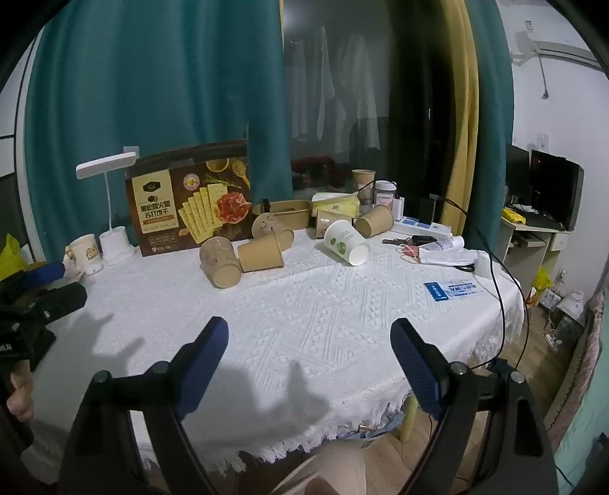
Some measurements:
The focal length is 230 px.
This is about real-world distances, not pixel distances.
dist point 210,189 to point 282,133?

roughly 251 mm

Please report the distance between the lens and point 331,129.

roughly 1188 mm

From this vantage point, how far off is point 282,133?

roughly 582 mm

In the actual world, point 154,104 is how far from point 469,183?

roughly 1208 mm

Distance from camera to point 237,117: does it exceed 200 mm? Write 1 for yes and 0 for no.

1

